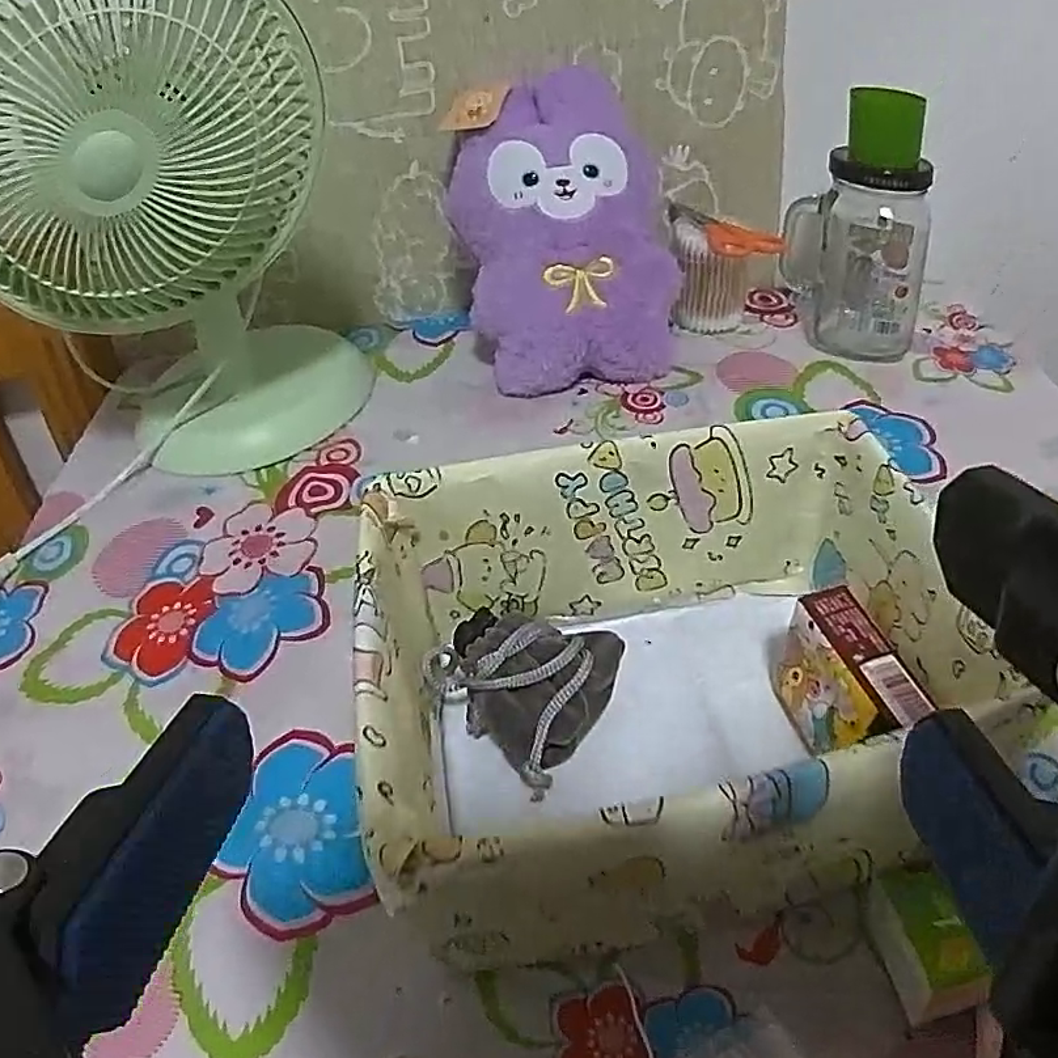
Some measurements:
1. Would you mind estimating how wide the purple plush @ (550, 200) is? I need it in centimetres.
12.3 cm
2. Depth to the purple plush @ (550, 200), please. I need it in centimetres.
48.7 cm
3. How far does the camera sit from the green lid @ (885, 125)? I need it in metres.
0.454 m
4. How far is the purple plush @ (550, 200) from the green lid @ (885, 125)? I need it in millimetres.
223 mm
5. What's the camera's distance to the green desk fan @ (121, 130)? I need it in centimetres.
30.4 cm
